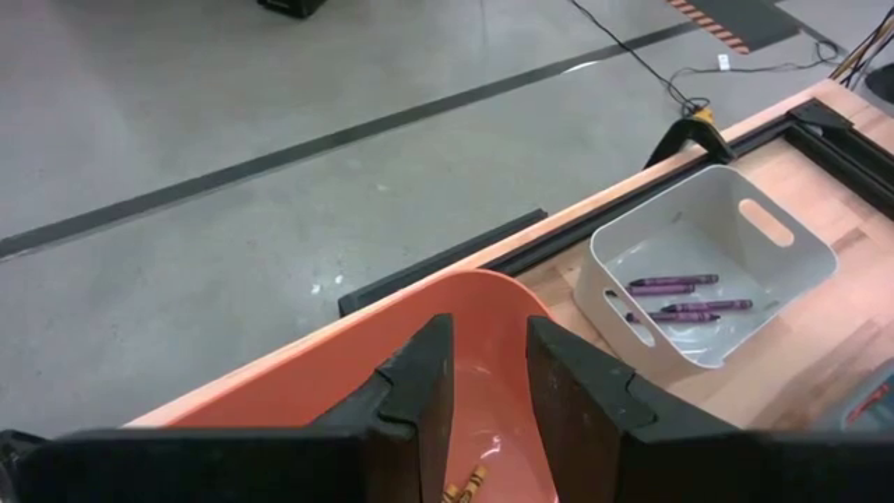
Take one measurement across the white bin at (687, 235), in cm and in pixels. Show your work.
Actual size ≈ 16.3 cm
Opposite edges: (642, 204), (751, 335)
Size in pixels = √((751 - 642)² + (335 - 204)²) = 170 px
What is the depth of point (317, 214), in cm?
150.6
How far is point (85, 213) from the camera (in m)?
1.451
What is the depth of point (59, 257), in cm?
135.6
